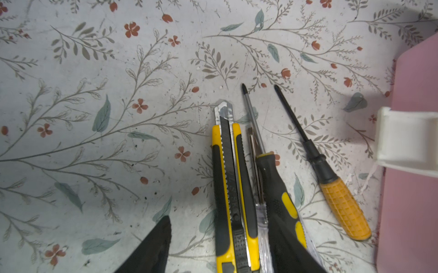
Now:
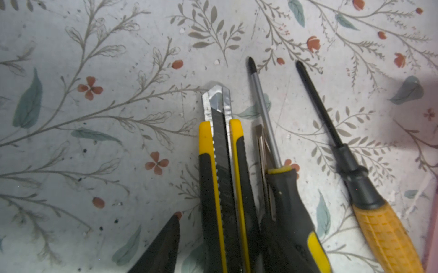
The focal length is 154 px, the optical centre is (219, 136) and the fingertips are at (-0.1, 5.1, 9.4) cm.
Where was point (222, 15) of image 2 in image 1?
[223, 57]
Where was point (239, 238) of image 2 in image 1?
[239, 202]
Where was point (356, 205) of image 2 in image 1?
[321, 182]
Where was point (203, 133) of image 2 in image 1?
[214, 132]
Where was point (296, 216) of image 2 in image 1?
[275, 183]
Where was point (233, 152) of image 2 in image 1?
[234, 145]
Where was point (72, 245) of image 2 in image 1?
[127, 209]
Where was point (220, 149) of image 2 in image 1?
[226, 143]
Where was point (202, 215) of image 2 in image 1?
[213, 189]
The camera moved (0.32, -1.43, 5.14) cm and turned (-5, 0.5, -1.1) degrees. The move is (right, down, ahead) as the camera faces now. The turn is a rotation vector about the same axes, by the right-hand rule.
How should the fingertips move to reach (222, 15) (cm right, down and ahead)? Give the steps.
Match in image 1: (223, 57)
Lens distortion: small
Corrected for the turn = (223, 57) rotated by (5, -0.5, 1.1) degrees = (224, 39)
Disparity in y = 39 - 15 = 24 px
Pixels from centre = 39 - 136 = -97 px
Depth = (focal length · move down - pixels from centre · move ahead) / disparity = (154 · (-1.43) - (-97) · 5.14) / 24 = (-220.22 - (-498.58)) / 24 = 278.36 / 24 = 11.6 cm
Right of the camera ≈ 0.2 cm
Down from the camera ≈ -8.5 cm
From the fingertips = (right, down, depth) - fingertips = (0.2, -8.5, 11.6) - (-0.1, 5.1, 9.4) = (0.3, -13.6, 2.2) cm
Would closing now pinch that exact spot? no
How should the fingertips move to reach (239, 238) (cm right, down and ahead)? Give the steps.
Match in image 1: (239, 202)
Lens distortion: small
Corrected for the turn = (239, 202) rotated by (5, -0.5, 1.1) degrees = (236, 187)
Disparity in y = 187 - 238 = -51 px
Pixels from centre = 187 - 136 = 51 px
Depth = (focal length · move down - pixels from centre · move ahead) / disparity = (154 · (-1.43) - 51 · 5.14) / (-51) = (-220.22 - 262.14) / (-51) = -482.36 / (-51) = 9.5 cm
Right of the camera ≈ 1.2 cm
Down from the camera ≈ 5.9 cm
From the fingertips = (right, down, depth) - fingertips = (1.2, 5.9, 9.5) - (-0.1, 5.1, 9.4) = (1.3, 0.8, 0.1) cm
Would closing now pinch that exact spot? yes
